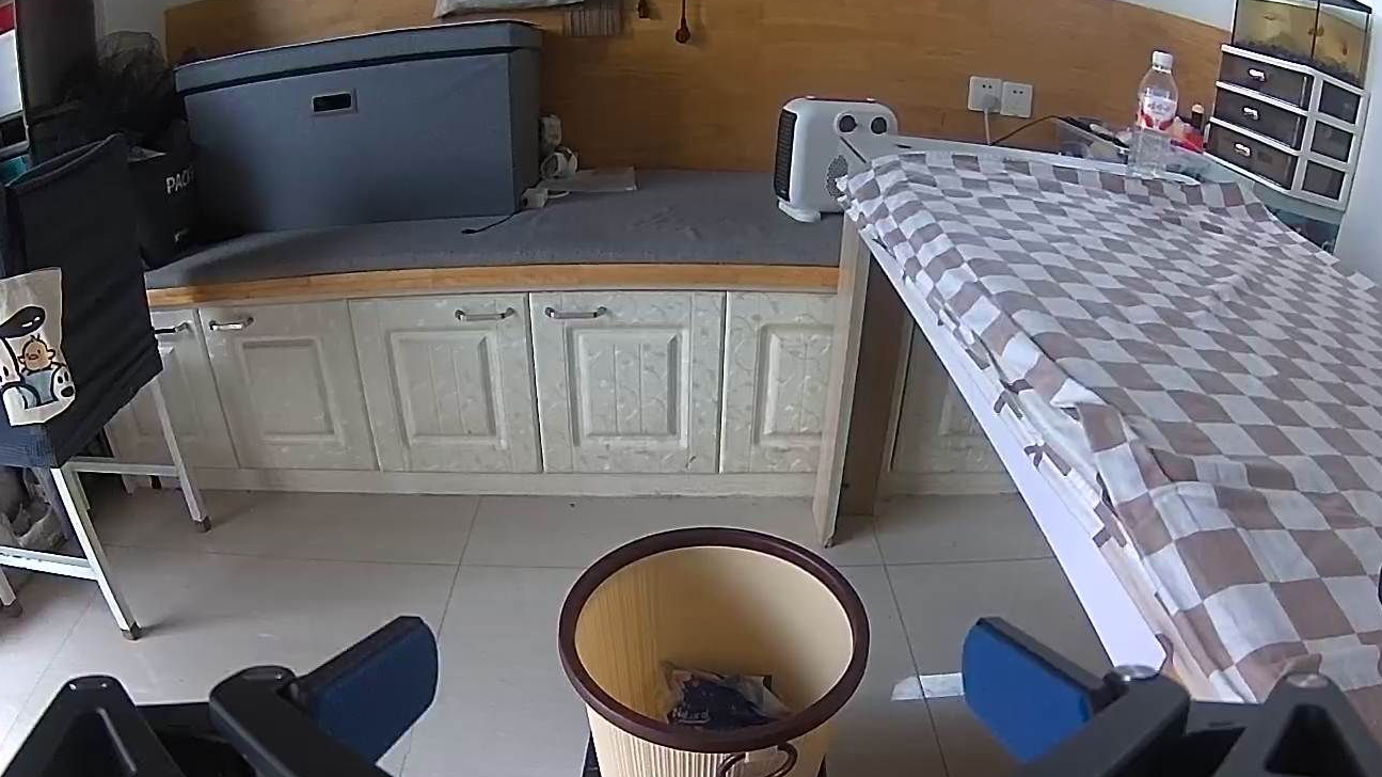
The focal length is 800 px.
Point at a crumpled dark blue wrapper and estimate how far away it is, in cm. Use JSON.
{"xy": [718, 694], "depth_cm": 75.3}
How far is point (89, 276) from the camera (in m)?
1.000
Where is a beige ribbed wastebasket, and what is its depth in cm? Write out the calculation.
Position in the image: (713, 772)
Edge pixels: (570, 686), (859, 686)
Size in pixels = 859 − 570 = 289 px
Physical size ≈ 21.5 cm
Depth = focal length × physical size / size in pixels = 800 × 21.5 / 289 = 59.5 cm
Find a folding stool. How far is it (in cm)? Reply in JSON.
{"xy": [51, 430], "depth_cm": 94.4}
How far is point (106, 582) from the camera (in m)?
1.106
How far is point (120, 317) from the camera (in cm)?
111.2
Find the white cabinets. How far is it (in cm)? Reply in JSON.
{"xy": [489, 387], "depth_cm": 146.7}
